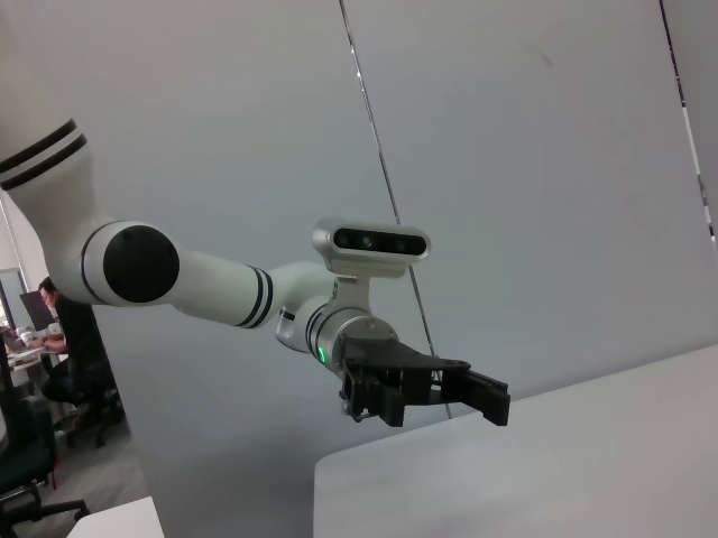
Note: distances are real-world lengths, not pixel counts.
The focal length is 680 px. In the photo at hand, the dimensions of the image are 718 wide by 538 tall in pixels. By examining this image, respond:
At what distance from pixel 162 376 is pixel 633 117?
69.0 centimetres

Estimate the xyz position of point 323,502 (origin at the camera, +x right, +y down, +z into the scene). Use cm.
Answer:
(-4.7, 25.4, 74.6)

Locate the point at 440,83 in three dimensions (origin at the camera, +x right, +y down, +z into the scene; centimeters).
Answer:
(9.2, -23.5, 85.6)

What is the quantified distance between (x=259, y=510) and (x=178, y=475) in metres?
0.12

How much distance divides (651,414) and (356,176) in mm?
441

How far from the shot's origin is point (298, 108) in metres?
0.85

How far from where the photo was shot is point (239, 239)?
0.86m

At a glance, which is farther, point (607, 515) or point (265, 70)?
point (265, 70)

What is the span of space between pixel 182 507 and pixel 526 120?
671 mm

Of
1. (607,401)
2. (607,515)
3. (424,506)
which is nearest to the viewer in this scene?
(607,515)

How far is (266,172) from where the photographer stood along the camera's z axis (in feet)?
2.80

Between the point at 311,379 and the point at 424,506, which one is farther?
the point at 311,379

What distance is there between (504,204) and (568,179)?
3.49 inches

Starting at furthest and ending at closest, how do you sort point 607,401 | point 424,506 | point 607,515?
point 607,401, point 424,506, point 607,515

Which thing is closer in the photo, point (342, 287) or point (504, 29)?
point (342, 287)

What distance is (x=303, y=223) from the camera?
866 millimetres

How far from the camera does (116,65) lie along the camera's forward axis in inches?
32.45

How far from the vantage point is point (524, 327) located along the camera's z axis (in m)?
0.91

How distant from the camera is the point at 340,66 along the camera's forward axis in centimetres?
84.4

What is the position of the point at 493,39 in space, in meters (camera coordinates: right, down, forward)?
(0.158, -0.289, 0.855)

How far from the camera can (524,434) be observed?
0.78 metres

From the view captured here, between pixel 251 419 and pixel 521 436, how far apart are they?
1.127 feet

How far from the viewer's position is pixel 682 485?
1.905 ft
